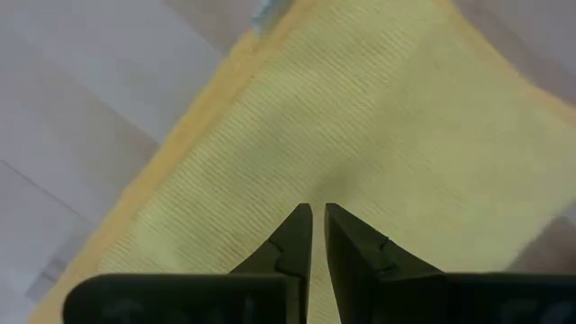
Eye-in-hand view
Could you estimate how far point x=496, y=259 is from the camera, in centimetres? About 14.1cm from the camera.
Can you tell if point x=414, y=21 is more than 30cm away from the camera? no
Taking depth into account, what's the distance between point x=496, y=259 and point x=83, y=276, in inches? ~7.7in
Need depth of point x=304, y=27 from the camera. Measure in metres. 0.122m from the camera.
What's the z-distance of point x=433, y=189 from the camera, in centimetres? Depth: 13.6cm.
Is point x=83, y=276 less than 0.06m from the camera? no
